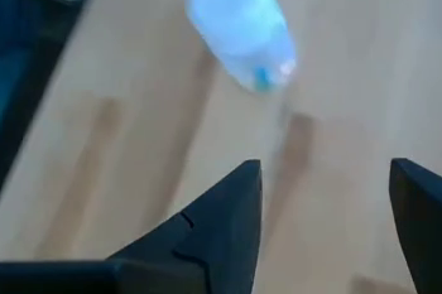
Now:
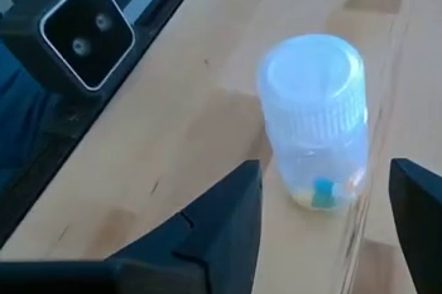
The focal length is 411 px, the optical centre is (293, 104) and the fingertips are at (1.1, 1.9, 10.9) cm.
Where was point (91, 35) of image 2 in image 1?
out of view
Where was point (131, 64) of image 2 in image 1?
out of view
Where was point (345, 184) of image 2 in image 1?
[278, 74]
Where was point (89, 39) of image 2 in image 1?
out of view
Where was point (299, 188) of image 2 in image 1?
[245, 80]
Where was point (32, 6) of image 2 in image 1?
out of view
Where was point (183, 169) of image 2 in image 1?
[156, 64]
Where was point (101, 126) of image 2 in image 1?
[81, 30]
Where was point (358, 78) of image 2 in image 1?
out of view
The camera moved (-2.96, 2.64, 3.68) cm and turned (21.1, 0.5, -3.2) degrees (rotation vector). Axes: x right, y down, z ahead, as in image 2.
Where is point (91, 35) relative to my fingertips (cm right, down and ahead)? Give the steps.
In image 1: out of view, so can't triangulate
Estimated depth: about 19.4 cm
Right of the camera = (x - centre x) * depth / focal length = (91 - 293) * 19.4 / 411 = -9.5 cm
Down from the camera = (y - centre y) * depth / focal length = (35 - 104) * 19.4 / 411 = -3.3 cm
Offset = (right, down, depth) - fingertips = (-9.5, -3.3, 19.4) - (1.1, 1.9, 10.9) = (-10.6, -5.2, 8.5) cm
If I closed now, would that point be between the fingertips? no
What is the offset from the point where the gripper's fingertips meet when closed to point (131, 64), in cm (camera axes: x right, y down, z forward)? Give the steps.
In image 1: out of view, so can't triangulate
Estimated depth: about 22.2 cm
Right of the camera = (x - centre x) * depth / focal length = (131 - 293) * 22.2 / 411 = -8.8 cm
Down from the camera = (y - centre y) * depth / focal length = (64 - 104) * 22.2 / 411 = -2.2 cm
Offset = (right, down, depth) - fingertips = (-8.8, -2.2, 22.2) - (1.1, 1.9, 10.9) = (-9.9, -4.1, 11.3) cm
If I closed now, would that point be between the fingertips? no
